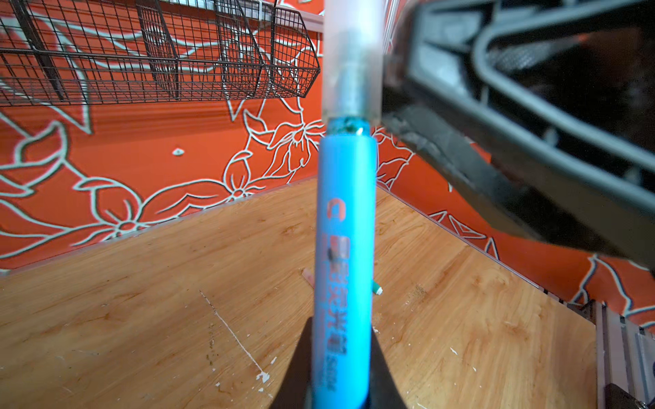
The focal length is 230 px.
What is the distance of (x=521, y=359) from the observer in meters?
0.384

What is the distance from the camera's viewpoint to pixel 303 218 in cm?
58.2

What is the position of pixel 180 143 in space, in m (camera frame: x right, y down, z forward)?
(-0.315, -0.102, 0.473)

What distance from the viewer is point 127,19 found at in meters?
0.341

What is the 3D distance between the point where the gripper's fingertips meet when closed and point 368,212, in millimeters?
62

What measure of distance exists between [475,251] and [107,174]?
2.650 feet

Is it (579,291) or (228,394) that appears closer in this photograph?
(228,394)

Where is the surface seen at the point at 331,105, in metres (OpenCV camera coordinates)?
(0.000, -0.020, 0.055)

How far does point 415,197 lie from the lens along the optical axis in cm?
78.0

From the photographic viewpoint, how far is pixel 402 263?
1.682 ft

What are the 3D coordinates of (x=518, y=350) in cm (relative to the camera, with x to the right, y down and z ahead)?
(31.9, 24.9, 39.6)

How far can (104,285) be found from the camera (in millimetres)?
370

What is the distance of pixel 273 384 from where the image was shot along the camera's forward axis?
30.4 centimetres

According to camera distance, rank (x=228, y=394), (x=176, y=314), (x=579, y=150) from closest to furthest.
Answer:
(x=579, y=150)
(x=228, y=394)
(x=176, y=314)

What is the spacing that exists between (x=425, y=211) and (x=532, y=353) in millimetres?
425

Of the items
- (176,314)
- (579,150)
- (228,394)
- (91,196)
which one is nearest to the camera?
(579,150)

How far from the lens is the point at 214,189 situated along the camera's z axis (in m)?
0.569

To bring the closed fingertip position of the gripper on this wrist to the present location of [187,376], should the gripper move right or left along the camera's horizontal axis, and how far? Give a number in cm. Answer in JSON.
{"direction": "left", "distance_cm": 18.8}

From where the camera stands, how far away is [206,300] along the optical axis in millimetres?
378

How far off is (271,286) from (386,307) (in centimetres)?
21.3

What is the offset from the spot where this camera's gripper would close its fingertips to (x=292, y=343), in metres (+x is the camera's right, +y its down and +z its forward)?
(-0.060, 0.158, 0.254)

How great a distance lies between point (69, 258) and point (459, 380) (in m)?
0.665

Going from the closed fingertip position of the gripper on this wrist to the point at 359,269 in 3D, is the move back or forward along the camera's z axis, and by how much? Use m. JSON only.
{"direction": "back", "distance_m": 0.039}

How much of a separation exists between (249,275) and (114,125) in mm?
336

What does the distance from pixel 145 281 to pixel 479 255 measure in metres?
0.709

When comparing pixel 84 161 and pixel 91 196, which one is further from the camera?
pixel 91 196
